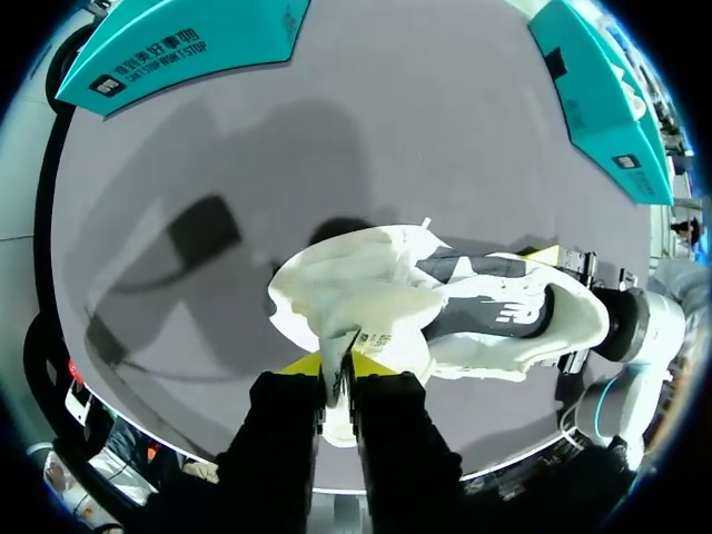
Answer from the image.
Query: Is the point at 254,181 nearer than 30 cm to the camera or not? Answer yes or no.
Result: yes
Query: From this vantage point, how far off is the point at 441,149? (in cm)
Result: roughly 20 cm
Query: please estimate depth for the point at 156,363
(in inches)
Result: roughly 9 in
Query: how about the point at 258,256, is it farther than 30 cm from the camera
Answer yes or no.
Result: no
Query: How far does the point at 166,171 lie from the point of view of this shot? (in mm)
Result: roughly 194 mm
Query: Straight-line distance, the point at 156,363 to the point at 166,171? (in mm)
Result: roughly 257 mm
